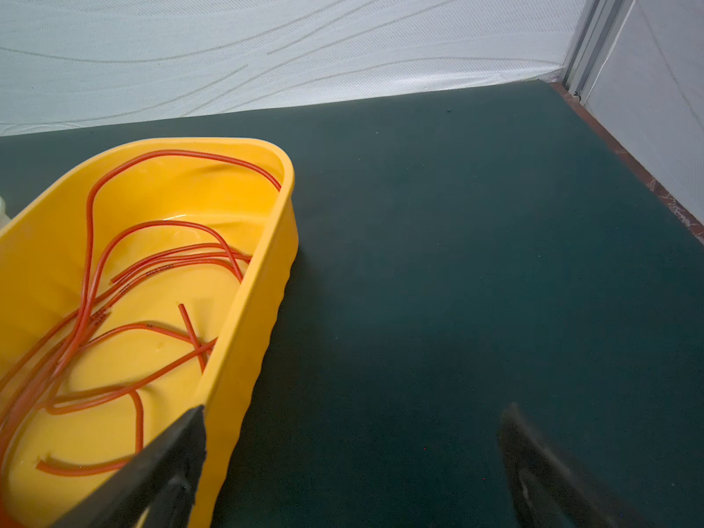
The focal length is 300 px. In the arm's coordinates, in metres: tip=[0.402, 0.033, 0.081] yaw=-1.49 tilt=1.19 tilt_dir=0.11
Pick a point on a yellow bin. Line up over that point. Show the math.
Yellow bin: pixel (16, 301)
Going straight down, the gripper lands at: (360, 461)
Gap right in the picture ≈ -0.197 m
Gap up in the picture ≈ 0.072 m
Picture right, in the arm's axes = (cos(yaw), sin(yaw)) = (cos(-1.49), sin(-1.49)) = (0.081, -0.997)
Picture up, in the arm's axes = (-sin(yaw), cos(yaw)) = (0.997, 0.081)
Move = gap right * picture right + gap up * picture up = -0.197 * (0.081, -0.997) + 0.072 * (0.997, 0.081) = (0.056, 0.202) m
Target = tip + move = (0.402, 0.033) + (0.056, 0.202) = (0.458, 0.235) m
Length of the move = sqrt(0.056^2 + 0.202^2) = 0.210 m
Already lined up (within 0.02 m)? 0.210 >= 0.02, so no
